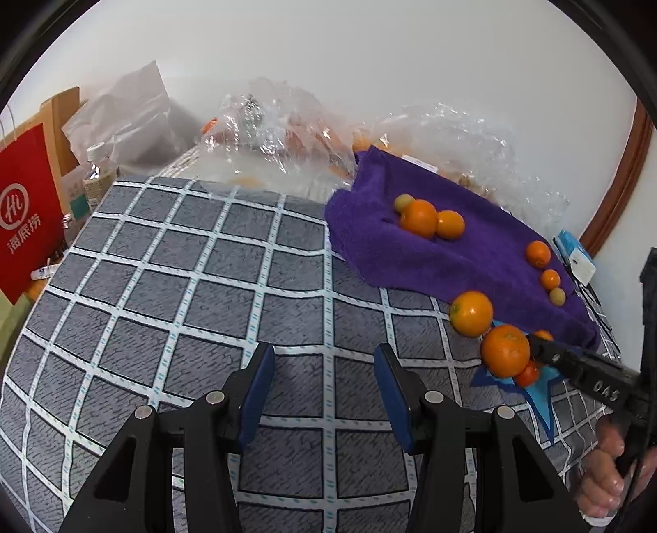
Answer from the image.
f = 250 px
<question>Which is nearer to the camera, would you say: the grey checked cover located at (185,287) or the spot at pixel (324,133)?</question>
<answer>grey checked cover located at (185,287)</answer>
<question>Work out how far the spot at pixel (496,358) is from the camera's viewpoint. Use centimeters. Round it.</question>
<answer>14</answer>
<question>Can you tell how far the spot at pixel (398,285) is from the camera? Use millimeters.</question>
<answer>176</answer>
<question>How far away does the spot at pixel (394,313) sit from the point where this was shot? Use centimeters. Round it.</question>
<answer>16</answer>
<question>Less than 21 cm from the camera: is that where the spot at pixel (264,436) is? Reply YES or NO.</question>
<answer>YES</answer>
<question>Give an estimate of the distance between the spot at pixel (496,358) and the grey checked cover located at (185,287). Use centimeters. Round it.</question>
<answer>21</answer>
